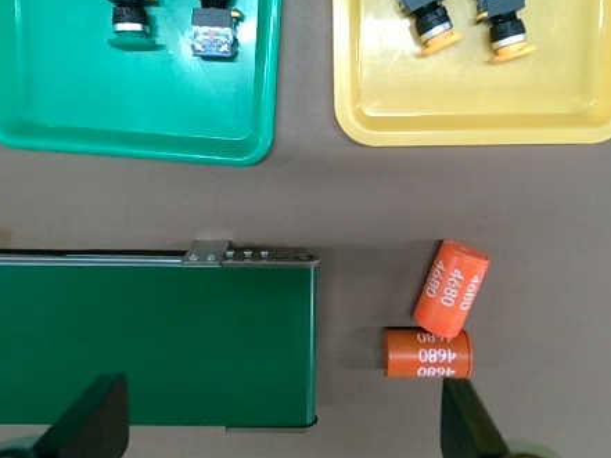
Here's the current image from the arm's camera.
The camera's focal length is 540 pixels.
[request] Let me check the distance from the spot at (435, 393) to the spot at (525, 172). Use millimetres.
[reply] 242 mm
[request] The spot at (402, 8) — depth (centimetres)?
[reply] 44.9 cm
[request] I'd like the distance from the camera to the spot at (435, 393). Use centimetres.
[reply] 55.7 cm
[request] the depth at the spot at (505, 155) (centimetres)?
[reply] 49.0 cm
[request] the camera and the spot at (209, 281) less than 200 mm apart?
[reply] No
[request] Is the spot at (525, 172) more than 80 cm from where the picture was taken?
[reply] No
